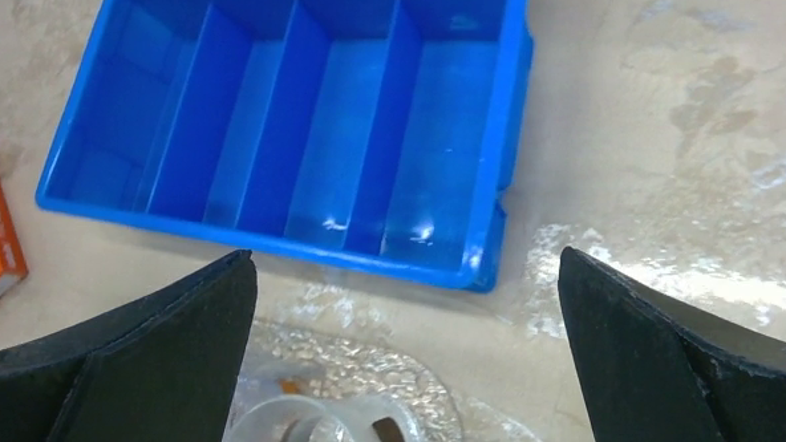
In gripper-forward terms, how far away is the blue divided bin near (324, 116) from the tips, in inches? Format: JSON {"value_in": 9.3}
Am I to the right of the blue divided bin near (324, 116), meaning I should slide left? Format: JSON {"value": true}
